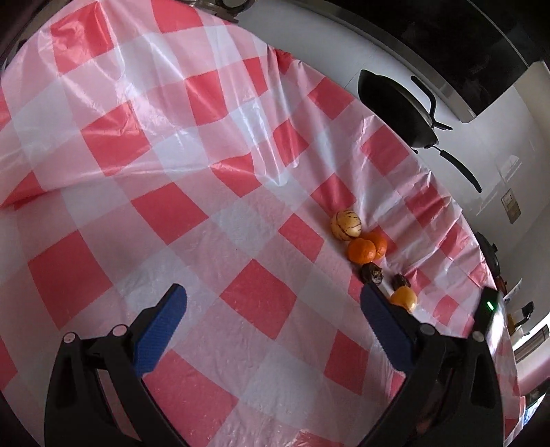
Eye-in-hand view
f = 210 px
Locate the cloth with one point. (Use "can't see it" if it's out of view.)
(x=172, y=144)

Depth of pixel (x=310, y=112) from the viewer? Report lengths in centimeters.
27.9 cm

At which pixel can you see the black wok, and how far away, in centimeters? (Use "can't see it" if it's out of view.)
(x=395, y=110), 40.9 cm

